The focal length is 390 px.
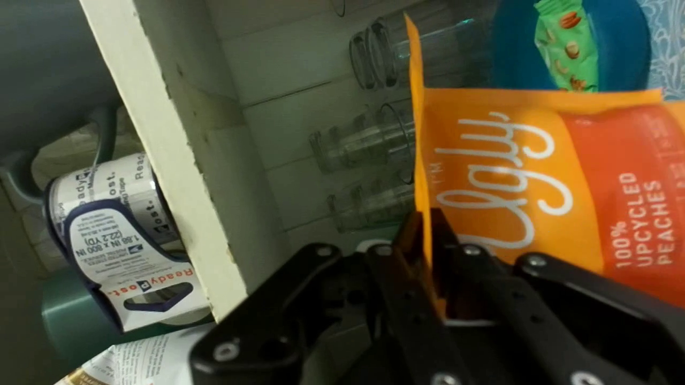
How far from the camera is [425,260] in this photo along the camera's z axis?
123 mm

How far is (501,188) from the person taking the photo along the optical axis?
0.580 ft

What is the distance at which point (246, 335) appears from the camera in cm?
8.9

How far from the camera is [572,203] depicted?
16.8 centimetres

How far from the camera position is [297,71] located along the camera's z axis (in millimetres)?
477

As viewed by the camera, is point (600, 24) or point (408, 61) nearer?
point (600, 24)

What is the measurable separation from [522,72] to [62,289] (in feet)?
1.283

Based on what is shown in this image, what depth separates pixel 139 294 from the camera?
213 millimetres

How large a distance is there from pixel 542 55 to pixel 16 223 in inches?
22.46

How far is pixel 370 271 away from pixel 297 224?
0.404 meters

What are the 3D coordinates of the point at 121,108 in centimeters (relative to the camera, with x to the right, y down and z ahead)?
(-13.2, -5.0, 23.3)

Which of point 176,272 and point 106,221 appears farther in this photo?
point 176,272

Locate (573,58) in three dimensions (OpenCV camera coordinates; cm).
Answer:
(14.1, -8.4, 24.3)

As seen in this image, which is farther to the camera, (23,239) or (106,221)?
(23,239)

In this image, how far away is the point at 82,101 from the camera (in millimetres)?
217

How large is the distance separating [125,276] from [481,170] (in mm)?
182

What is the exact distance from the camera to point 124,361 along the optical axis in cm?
22.7
